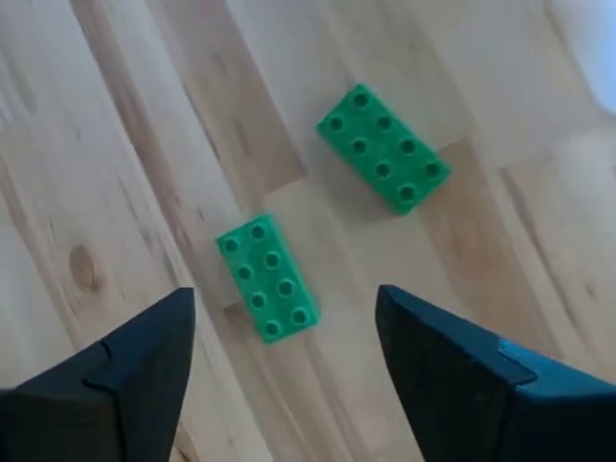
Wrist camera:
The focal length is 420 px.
- the green block at [366, 134] length: 6 centimetres
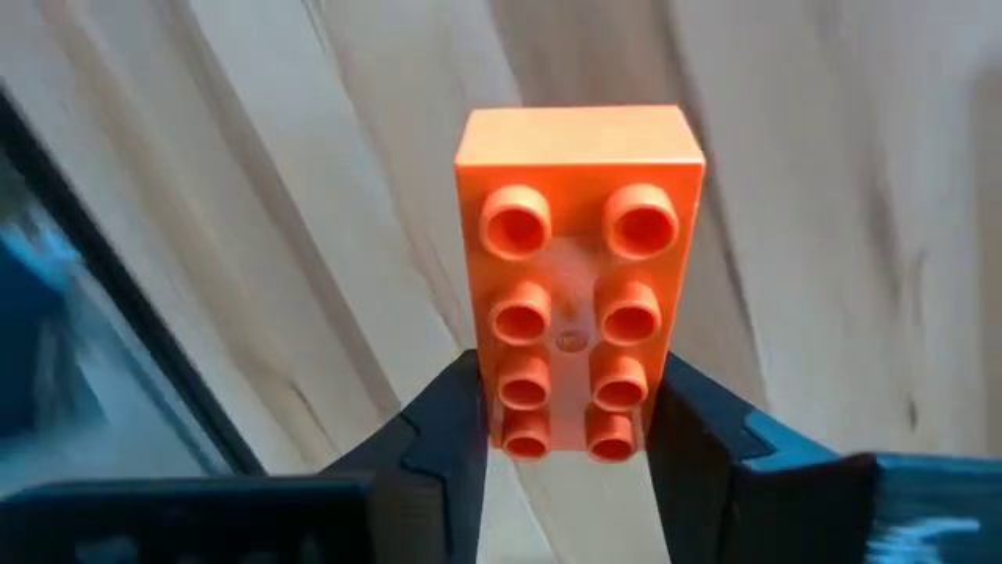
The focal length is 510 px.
- the orange studded block length: 6 centimetres
